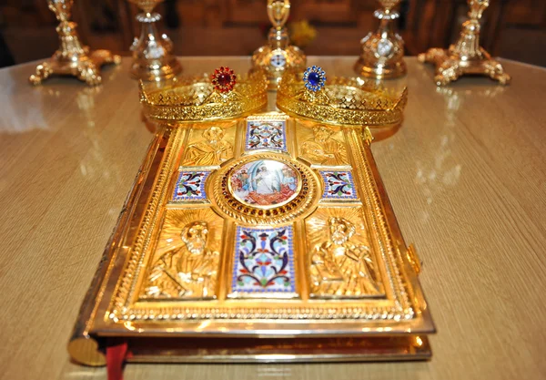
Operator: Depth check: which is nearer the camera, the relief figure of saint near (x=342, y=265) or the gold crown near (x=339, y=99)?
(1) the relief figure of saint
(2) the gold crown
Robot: (1) the relief figure of saint
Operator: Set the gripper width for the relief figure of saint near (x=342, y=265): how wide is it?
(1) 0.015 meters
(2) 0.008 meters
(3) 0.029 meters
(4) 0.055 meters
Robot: (4) 0.055 meters
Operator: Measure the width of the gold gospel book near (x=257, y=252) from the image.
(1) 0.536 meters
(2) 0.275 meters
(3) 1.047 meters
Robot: (2) 0.275 meters
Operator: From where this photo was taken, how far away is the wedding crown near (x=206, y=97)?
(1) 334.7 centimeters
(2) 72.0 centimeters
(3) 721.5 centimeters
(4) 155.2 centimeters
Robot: (2) 72.0 centimeters
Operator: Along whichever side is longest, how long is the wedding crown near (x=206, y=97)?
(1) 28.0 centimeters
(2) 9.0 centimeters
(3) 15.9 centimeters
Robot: (3) 15.9 centimeters
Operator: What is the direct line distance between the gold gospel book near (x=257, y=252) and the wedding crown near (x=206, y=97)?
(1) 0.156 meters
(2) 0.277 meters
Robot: (2) 0.277 meters
